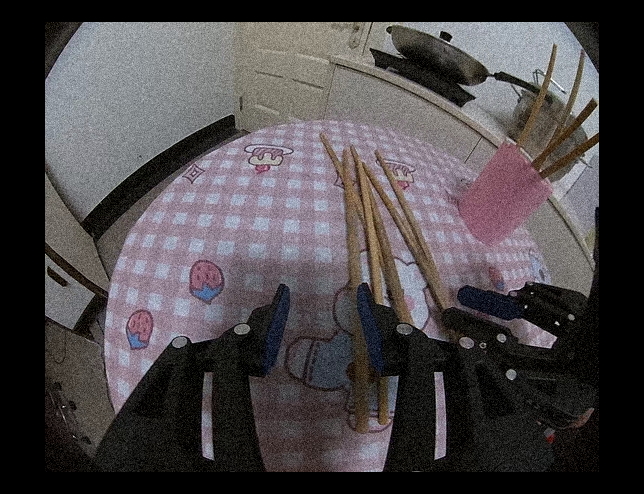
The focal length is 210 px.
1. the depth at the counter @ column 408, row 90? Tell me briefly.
Maybe 14.3 inches.
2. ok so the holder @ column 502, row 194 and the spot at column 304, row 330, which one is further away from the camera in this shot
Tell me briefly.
Looks like the holder @ column 502, row 194.
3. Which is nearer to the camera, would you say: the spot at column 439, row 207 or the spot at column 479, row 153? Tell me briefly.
It's the spot at column 439, row 207.
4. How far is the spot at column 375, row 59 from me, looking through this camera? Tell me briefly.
It's 15.1 inches away.
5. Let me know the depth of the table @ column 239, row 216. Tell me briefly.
About 6.4 inches.
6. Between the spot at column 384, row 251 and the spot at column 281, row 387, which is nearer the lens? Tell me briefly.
The spot at column 281, row 387 is closer to the camera.
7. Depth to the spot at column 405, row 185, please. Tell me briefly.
Looks like 8.9 inches.
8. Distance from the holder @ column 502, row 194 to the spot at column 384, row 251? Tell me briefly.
About 5.7 inches apart.
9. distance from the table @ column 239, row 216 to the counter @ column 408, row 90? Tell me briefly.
About 17.4 inches apart.
